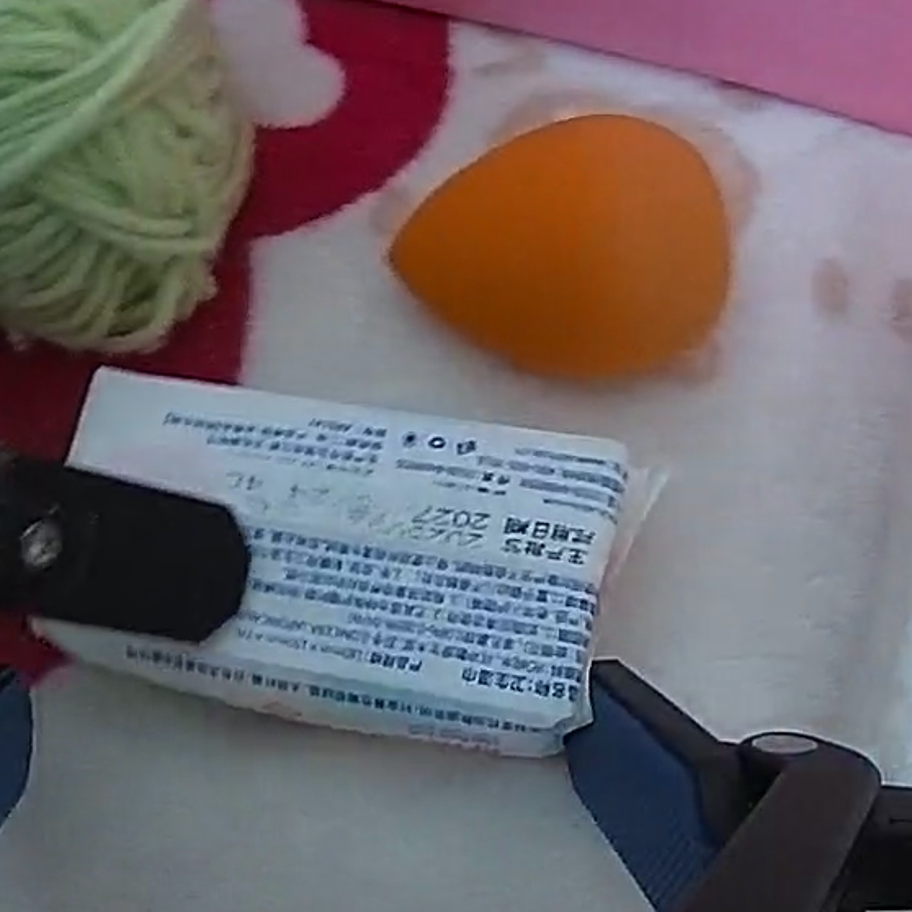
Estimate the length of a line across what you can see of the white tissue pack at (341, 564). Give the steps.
Physical size ≈ 3.9 cm
Opposite edges: (316, 726), (366, 408)
Size in pixels = √((366 − 316)² + (726 − 408)²) = 322 px
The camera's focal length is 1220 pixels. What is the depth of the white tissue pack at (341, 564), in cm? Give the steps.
Depth = focal length × physical size / size in pixels = 1220 × 3.9 / 322 = 14.8 cm
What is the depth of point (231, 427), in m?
0.157
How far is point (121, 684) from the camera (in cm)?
17.2
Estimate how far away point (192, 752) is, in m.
0.165
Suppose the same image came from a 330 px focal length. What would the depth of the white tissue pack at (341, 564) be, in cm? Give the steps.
Depth = focal length × physical size / size in pixels = 330 × 3.9 / 322 = 4.0 cm
